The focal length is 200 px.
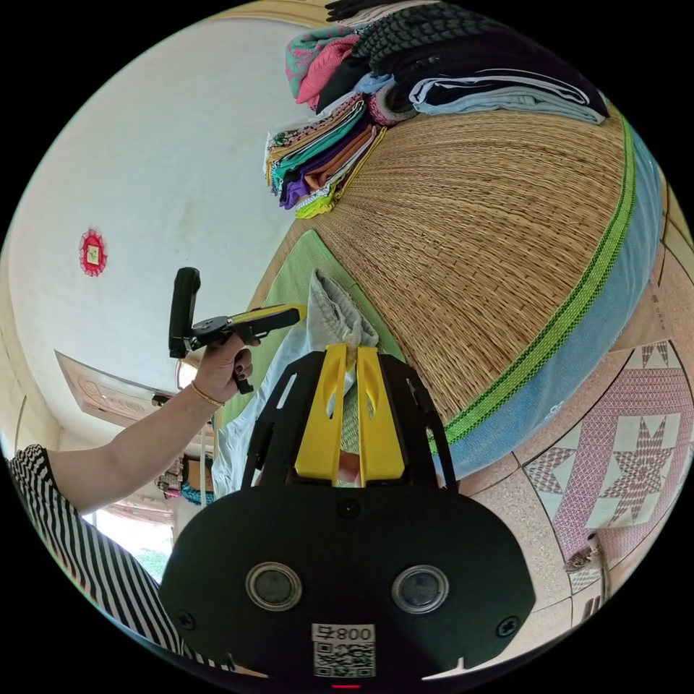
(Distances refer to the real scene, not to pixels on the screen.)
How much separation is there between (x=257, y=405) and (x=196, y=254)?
3.453 ft

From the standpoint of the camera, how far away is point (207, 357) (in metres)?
0.252

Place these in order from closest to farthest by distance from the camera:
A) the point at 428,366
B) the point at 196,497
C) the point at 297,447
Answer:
1. the point at 297,447
2. the point at 428,366
3. the point at 196,497

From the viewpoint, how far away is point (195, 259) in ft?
3.163

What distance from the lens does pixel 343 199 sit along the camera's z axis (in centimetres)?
57.2

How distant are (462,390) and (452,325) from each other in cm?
6.9

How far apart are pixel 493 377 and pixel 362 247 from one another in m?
0.350

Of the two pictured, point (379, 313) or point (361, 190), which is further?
point (361, 190)

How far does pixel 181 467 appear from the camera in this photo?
84.67 inches

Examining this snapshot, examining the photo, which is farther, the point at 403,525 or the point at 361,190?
the point at 361,190

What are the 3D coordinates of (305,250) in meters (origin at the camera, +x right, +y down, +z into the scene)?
(-0.164, -0.374, 0.687)

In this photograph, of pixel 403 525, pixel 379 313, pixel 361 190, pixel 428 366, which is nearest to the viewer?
pixel 403 525

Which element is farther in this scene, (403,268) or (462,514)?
(403,268)

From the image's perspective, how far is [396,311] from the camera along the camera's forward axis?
0.273 m

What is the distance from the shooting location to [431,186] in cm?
26.2

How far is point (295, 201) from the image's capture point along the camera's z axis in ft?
2.224

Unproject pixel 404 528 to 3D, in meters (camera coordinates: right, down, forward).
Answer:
(0.014, 0.046, 0.039)

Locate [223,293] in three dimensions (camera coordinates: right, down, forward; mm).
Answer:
(-862, -394, 1194)

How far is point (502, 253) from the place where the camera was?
0.523 ft

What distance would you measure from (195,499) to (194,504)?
151 mm

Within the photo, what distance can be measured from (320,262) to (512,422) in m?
0.550

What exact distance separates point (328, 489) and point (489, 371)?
0.555 ft

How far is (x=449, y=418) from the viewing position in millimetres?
181
